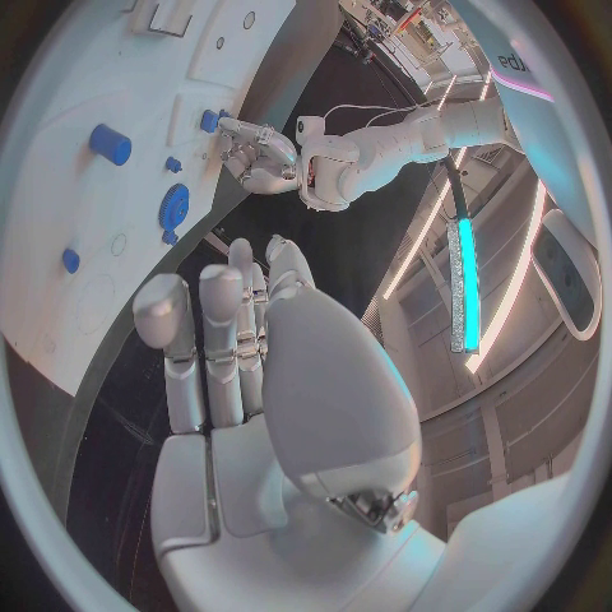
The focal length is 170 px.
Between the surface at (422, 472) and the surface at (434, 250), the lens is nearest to the surface at (422, 472).
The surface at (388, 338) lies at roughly 1.83 metres from the camera.
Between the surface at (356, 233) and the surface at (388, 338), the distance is 1.32 metres.
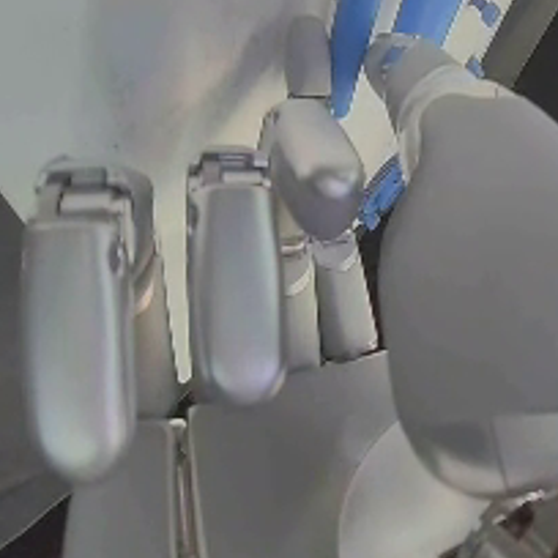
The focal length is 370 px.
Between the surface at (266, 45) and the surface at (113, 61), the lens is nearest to the surface at (113, 61).
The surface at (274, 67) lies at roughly 0.13 metres from the camera.
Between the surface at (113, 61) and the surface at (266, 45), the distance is 0.06 metres.
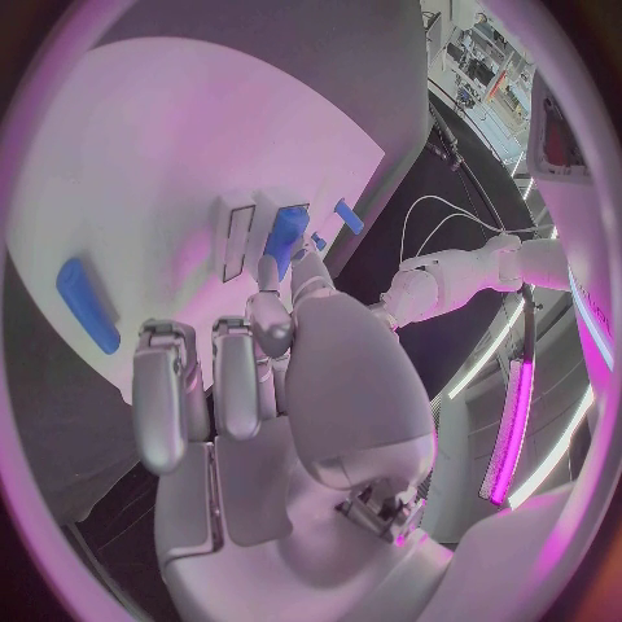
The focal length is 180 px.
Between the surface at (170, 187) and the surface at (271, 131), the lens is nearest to the surface at (170, 187).
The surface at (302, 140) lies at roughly 0.10 metres from the camera.
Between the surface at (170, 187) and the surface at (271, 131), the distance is 0.06 metres.
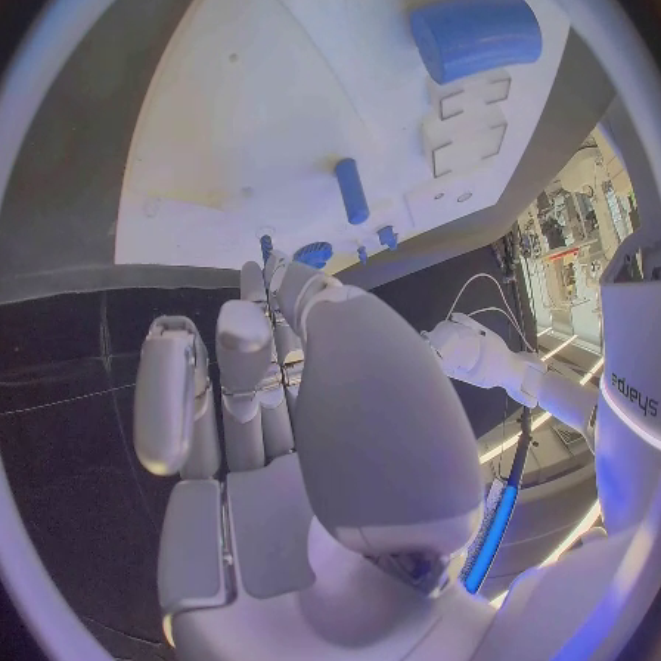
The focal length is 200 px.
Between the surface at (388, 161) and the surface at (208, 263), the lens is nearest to the surface at (388, 161).
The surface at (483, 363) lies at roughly 0.36 metres from the camera.
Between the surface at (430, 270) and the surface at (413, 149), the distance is 0.68 metres.
